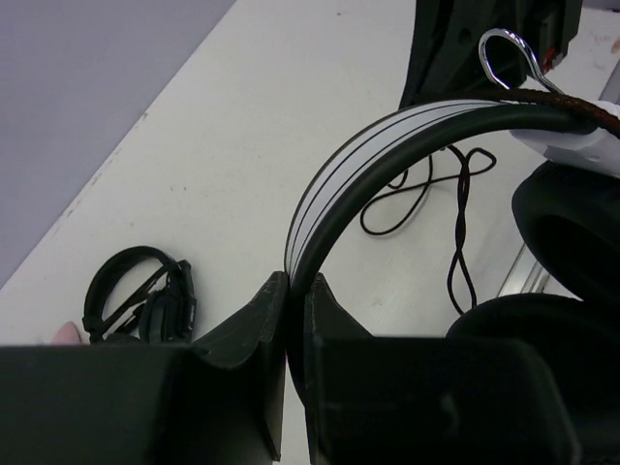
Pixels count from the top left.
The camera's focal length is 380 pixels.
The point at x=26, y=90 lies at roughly 56.9 centimeters from the camera.
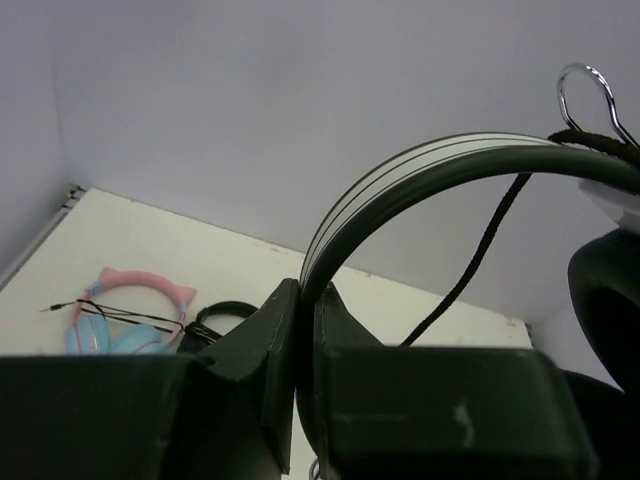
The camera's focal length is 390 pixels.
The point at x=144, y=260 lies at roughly 75.5 centimeters from the camera.
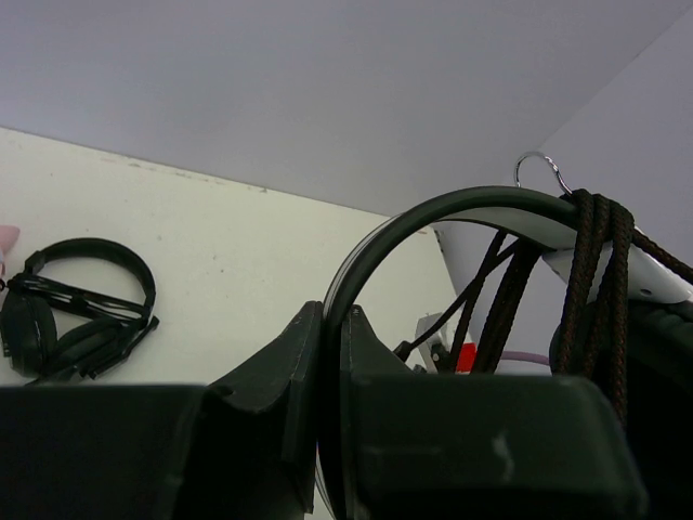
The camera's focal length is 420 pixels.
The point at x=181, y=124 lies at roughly 68.3 centimeters from the camera.
